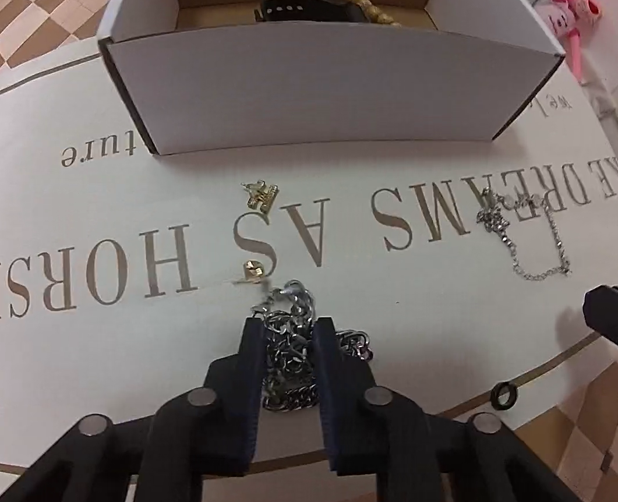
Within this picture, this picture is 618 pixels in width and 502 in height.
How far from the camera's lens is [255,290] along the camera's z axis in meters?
0.138

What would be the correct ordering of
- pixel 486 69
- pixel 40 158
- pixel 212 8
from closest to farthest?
pixel 486 69, pixel 40 158, pixel 212 8

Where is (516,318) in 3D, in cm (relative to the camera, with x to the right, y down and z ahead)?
(9.8, 3.3, 14.6)

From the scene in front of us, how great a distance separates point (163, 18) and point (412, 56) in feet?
0.413

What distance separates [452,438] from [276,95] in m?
0.123

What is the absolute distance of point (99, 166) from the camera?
0.479 feet

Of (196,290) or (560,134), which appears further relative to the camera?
(560,134)

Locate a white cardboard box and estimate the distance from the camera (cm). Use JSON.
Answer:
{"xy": [325, 96], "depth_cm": 12.7}

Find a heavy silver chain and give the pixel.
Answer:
(293, 364)

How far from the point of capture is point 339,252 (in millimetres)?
146

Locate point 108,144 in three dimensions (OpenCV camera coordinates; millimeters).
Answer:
(-98, -52, 150)

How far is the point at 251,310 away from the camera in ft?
0.445

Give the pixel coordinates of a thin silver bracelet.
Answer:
(523,230)

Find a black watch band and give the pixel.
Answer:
(302, 10)

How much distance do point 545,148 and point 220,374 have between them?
0.214 metres

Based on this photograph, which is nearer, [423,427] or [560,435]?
[423,427]

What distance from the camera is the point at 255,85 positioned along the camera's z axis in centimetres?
11.6

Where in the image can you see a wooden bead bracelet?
[371,9]

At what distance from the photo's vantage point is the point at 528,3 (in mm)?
117

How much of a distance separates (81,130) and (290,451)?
18.0 cm

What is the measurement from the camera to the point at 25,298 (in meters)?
0.124

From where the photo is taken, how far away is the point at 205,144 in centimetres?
14.8
